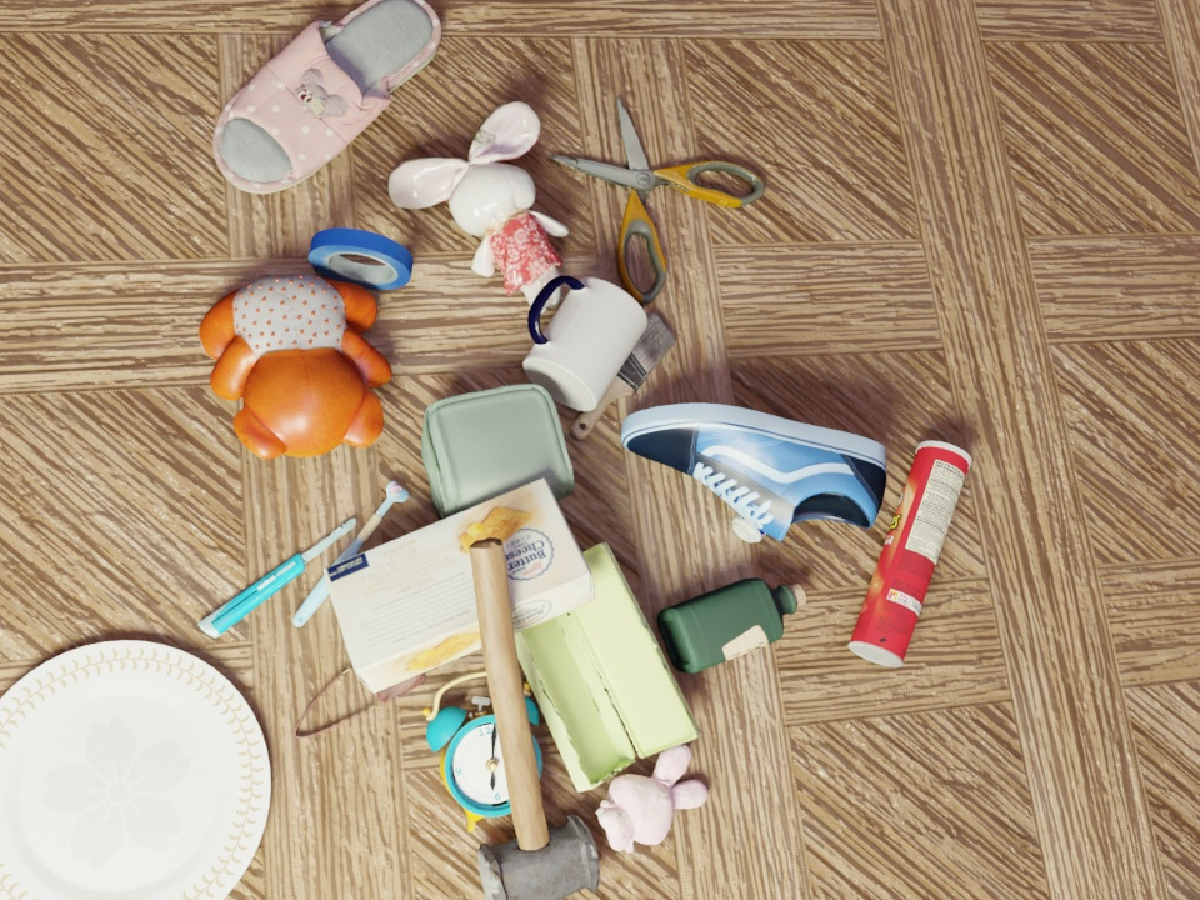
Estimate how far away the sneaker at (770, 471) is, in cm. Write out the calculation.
Opposite edges: (621, 442), (880, 504)
True span across the line of sight ~ 24.0 cm
Span in the image = sqrt((880 - 621)**2 + (504 - 442)**2) = 266 px
Focal length ~ 1150 px
Depth = focal length * true span / span in the image = 1150 * 24.0 / 266 = 103.8 cm
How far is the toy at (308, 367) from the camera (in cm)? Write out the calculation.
Opposite edges: (210, 374), (392, 374)
True span across the line of sight ~ 16.0 cm
Span in the image = 392 - 210 = 182 px
Depth = focal length * true span / span in the image = 1150 * 16.0 / 182 = 101.1 cm
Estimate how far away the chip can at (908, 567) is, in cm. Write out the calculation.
Opposite edges: (948, 442), (873, 663)
True span across the line of sight ~ 22.1 cm
Span in the image = sqrt((948 - 873)**2 + (663 - 442)**2) = 233 px
Depth = focal length * true span / span in the image = 1150 * 22.1 / 233 = 109.1 cm
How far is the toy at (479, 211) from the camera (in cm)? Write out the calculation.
Opposite edges: (449, 157), (533, 301)
True span across the line of sight ~ 15.7 cm
Span in the image = sqrt((533 - 449)**2 + (301 - 157)**2) = 167 px
Depth = focal length * true span / span in the image = 1150 * 15.7 / 167 = 108.1 cm
